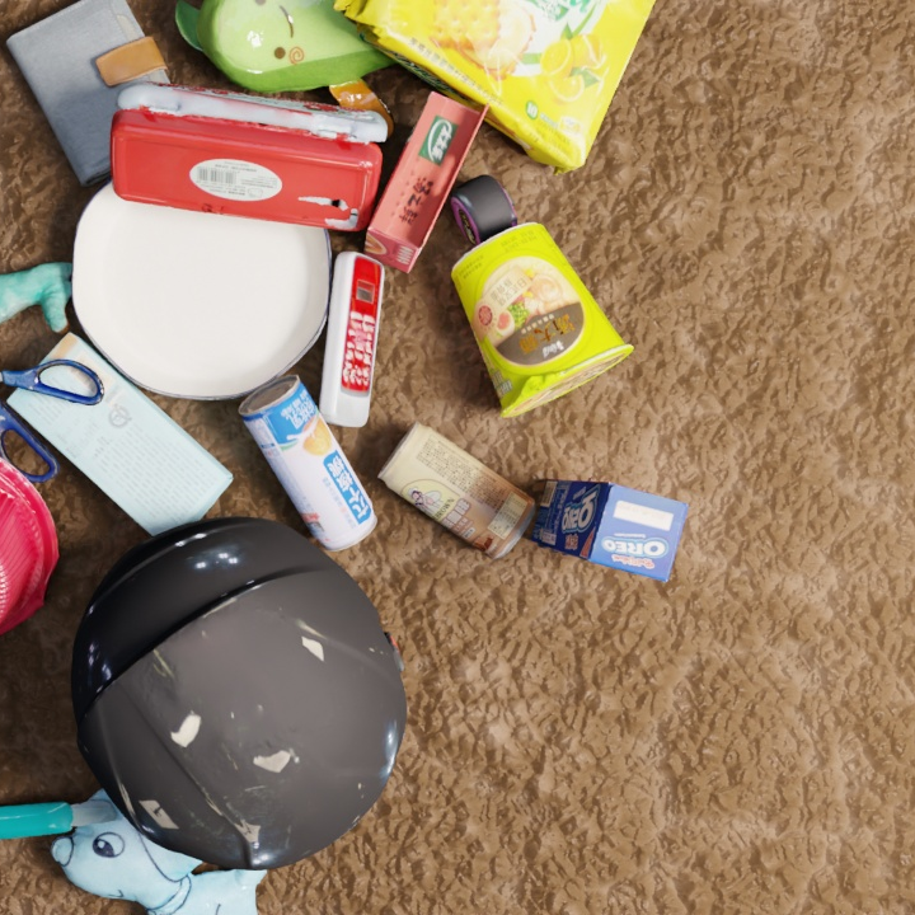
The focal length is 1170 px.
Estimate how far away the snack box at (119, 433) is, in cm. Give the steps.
Endpoints: (45, 357), (212, 507)
Actual size: about 17.8 cm
Apparent size = sqrt((212 - 45)^2 + (507 - 357)^2) = 224 px
Depth = focal length * actual size / apparent size = 1170 * 17.8 / 224 = 93.0 cm
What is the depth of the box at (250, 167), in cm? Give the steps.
Endpoints: (110, 137), (380, 174)
Actual size: about 20.5 cm
Apparent size = sqrt((380 - 110)^2 + (174 - 137)^2) = 273 px
Depth = focal length * actual size / apparent size = 1170 * 20.5 / 273 = 87.9 cm
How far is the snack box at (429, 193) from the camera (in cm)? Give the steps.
Endpoints: (458, 102), (383, 263)
Actual size: about 13.5 cm
Apparent size = sqrt((458 - 383)^2 + (263 - 102)^2) = 178 px
Depth = focal length * actual size / apparent size = 1170 * 13.5 / 178 = 88.7 cm
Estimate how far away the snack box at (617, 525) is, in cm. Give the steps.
Endpoints: (537, 505), (679, 543)
Actual size: about 10.6 cm
Apparent size = sqrt((679 - 537)^2 + (543 - 505)^2) = 147 px
Depth = focal length * actual size / apparent size = 1170 * 10.6 / 147 = 84.4 cm
